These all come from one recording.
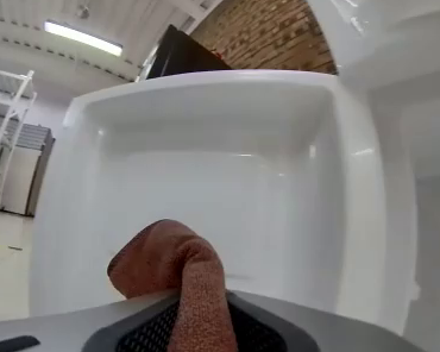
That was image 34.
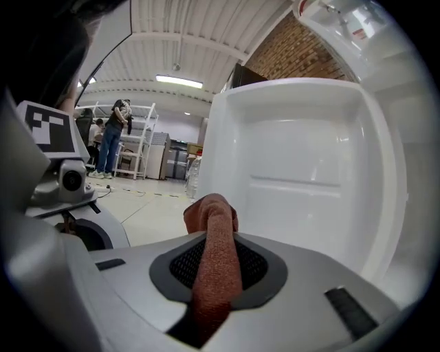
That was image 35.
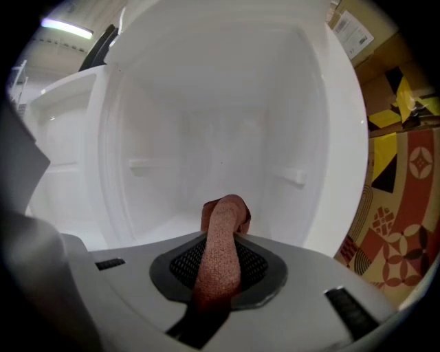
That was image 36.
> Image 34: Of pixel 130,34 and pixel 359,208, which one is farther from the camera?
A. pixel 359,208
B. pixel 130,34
B
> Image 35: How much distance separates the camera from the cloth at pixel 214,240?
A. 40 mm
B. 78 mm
B
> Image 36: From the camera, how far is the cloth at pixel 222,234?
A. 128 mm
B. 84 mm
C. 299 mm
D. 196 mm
B
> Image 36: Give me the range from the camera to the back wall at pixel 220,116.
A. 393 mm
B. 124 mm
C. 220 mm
C
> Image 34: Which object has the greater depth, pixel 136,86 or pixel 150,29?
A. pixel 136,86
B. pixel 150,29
B
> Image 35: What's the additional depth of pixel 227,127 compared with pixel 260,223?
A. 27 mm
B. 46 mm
A
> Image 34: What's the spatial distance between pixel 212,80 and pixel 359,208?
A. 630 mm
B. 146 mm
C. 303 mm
B
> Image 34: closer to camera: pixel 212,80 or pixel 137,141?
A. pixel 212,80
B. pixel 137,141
A
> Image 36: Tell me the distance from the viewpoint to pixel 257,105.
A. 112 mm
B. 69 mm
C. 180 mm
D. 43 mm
C
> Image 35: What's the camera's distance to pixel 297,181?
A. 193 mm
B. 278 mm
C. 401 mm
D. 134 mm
D
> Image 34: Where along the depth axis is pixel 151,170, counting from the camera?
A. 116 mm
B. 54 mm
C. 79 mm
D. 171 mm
D
